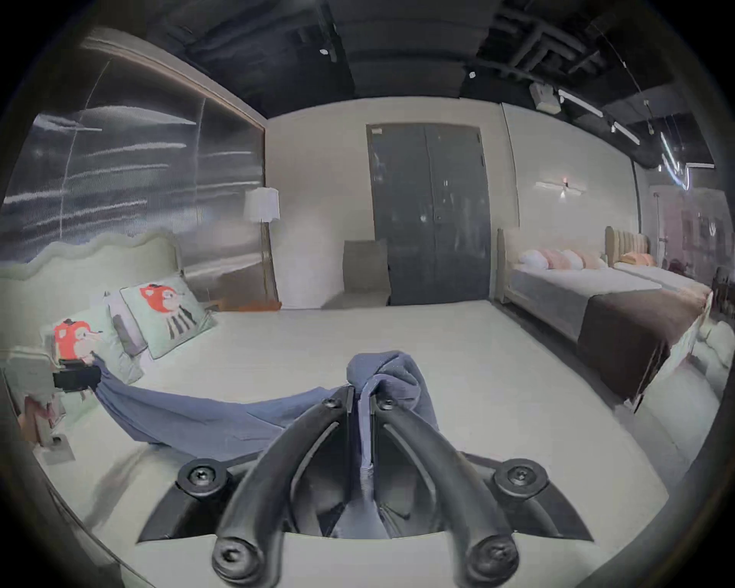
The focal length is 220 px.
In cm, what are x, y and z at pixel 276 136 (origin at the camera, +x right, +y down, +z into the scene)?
(-121.7, -212.7, 225.4)

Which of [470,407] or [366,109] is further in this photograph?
[366,109]

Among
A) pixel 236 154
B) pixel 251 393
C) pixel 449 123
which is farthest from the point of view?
pixel 449 123

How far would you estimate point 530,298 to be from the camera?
1779 mm

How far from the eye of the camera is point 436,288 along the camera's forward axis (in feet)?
8.640

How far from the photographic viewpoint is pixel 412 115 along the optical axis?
206.3 cm

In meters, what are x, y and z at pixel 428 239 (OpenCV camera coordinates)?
(0.724, -0.662, 2.483)

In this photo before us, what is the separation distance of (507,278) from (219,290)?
3.090 meters

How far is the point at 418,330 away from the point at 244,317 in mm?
916

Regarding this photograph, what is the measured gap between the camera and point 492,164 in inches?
83.88

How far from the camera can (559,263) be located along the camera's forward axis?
1777 millimetres

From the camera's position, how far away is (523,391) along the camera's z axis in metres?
0.401

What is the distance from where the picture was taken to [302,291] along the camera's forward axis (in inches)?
106.41

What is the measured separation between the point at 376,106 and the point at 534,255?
261.1 centimetres

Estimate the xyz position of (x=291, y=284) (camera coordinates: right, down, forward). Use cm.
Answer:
(-98.3, -14.1, 268.6)

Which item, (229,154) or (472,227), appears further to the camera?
(472,227)

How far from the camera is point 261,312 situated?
115.2 cm

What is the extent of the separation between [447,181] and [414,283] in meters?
1.326

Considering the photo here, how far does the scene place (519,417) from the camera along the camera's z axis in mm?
330

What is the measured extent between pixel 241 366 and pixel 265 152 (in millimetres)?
2907

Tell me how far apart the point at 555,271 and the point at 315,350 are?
7.692ft

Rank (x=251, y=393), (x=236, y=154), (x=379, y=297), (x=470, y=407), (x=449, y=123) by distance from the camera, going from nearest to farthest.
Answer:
(x=470, y=407) < (x=251, y=393) < (x=379, y=297) < (x=236, y=154) < (x=449, y=123)

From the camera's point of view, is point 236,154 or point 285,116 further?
point 285,116
